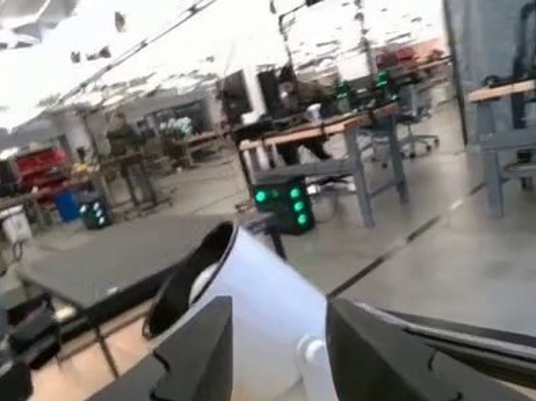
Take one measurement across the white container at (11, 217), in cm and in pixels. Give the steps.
Physical size: about 36.2 cm
Edge pixels: (10, 209), (21, 241)
Size in the image = sqrt((21 - 10)^2 + (241 - 209)^2) = 34 px
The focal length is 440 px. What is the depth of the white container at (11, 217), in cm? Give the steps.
Depth = focal length * physical size / size in the image = 440 * 36.2 / 34 = 468.5 cm
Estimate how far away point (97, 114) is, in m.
4.966
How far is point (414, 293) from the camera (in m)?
2.212
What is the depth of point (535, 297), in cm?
188.5
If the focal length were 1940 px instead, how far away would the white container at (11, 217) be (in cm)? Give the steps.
Depth = focal length * physical size / size in the image = 1940 * 36.2 / 34 = 2065.5 cm
